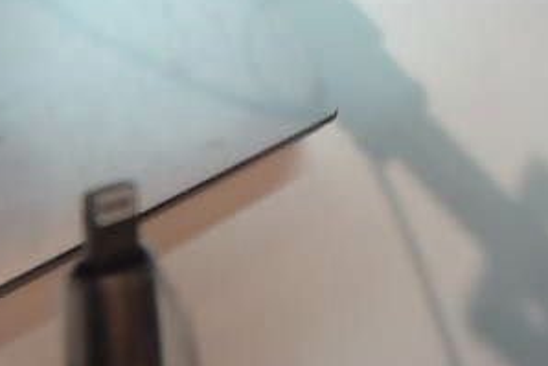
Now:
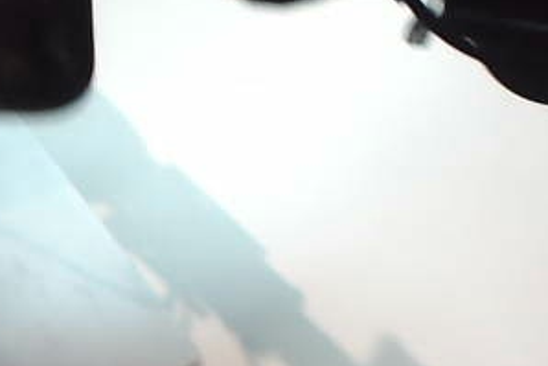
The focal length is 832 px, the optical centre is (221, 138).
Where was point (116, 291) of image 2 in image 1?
[249, 28]
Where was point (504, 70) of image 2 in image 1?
moved
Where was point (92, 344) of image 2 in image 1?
[222, 81]
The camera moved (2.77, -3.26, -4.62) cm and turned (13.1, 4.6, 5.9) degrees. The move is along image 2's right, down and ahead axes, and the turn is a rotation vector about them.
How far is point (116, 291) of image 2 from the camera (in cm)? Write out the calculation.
Match in image 1: (249, 28)
Lens distortion: small
Corrected for the turn = (249, 28) rotated by (-13.1, -4.6, -5.9) degrees = (180, 220)
Disparity in y = 220 - 291 = -71 px
Pixels from centre = 220 - 138 = 82 px
Depth = (focal length * move down - pixels from centre * move ahead) / disparity = (832 * (-3.26) - 82 * (-4.62)) / (-71) = (-2712.32 - (-378.84)) / (-71) = -2333.48 / (-71) = 32.9 cm
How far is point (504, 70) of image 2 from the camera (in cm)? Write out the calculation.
Match in image 1: it moved, so can't triangulate
Depth by eye: about 27.5 cm
